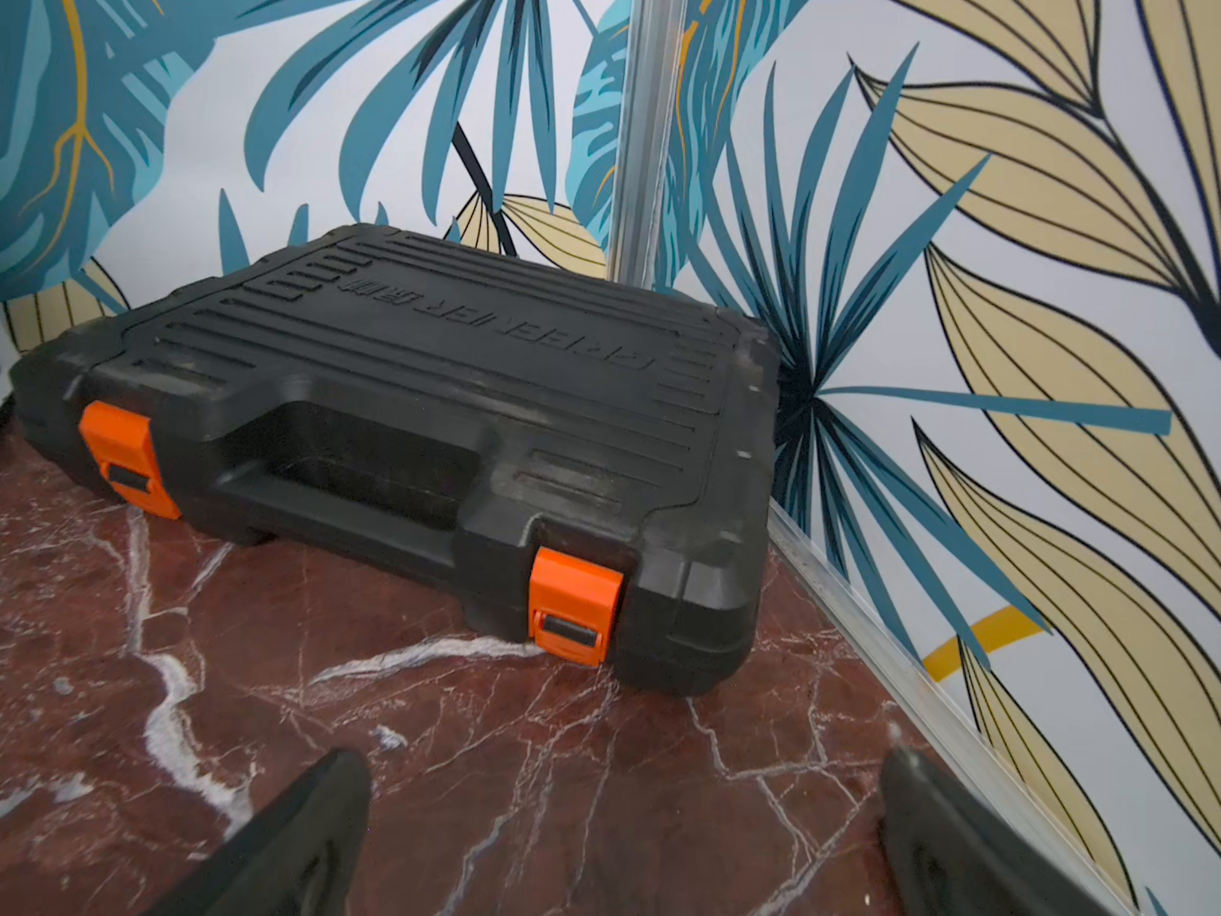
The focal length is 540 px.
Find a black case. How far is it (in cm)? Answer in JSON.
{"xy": [414, 403], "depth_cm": 26.4}
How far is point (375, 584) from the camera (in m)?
0.28
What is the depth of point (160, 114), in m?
0.38
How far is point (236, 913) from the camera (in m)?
0.07
